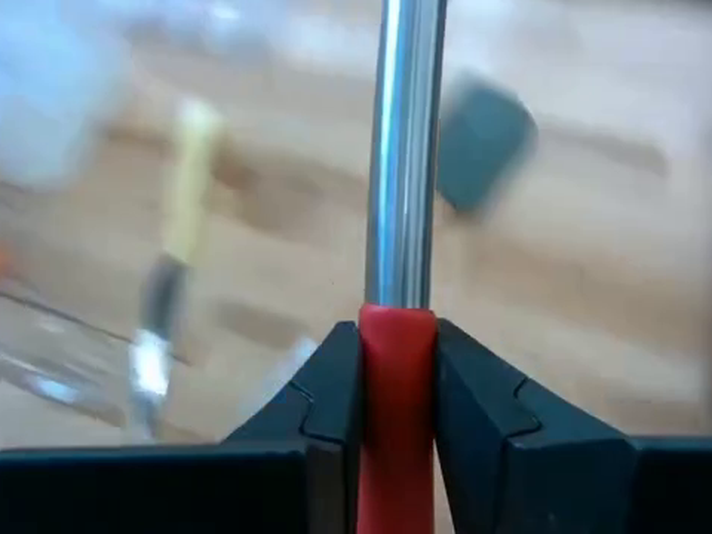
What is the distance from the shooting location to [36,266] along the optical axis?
0.304 m

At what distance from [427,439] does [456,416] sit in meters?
0.019

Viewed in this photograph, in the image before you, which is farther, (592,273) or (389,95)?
(592,273)

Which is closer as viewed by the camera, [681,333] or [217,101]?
[681,333]

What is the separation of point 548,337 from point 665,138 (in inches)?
6.03

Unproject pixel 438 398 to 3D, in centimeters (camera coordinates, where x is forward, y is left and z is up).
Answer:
(8.9, -1.5, -2.4)

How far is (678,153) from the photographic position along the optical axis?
29.8cm

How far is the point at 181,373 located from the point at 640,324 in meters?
0.256

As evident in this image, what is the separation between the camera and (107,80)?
348mm

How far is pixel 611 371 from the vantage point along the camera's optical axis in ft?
0.843

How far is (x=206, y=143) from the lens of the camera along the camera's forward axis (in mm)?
313

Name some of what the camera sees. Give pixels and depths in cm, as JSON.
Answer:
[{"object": "metal shaft", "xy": [402, 163], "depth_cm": 9.5}]

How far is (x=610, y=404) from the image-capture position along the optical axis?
9.90 inches

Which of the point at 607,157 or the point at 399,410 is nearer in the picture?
the point at 399,410

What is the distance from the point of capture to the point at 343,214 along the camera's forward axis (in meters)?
0.301

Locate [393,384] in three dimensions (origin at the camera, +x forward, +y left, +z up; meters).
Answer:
(0.094, -0.007, -0.023)

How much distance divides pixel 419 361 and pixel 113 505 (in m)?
0.067

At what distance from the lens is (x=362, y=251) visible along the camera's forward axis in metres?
0.292
